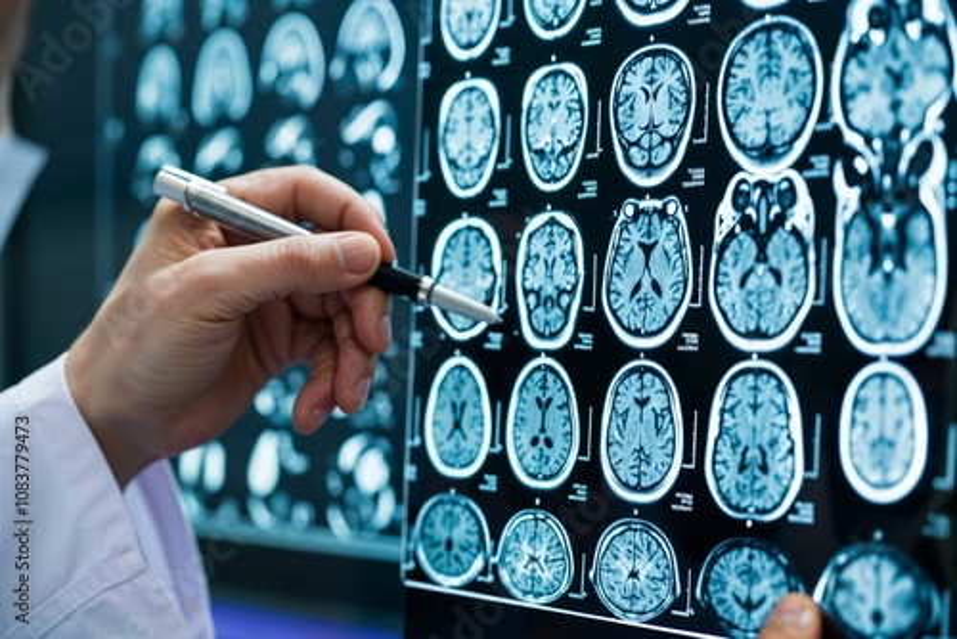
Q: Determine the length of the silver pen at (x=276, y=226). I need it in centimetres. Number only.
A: 13.6
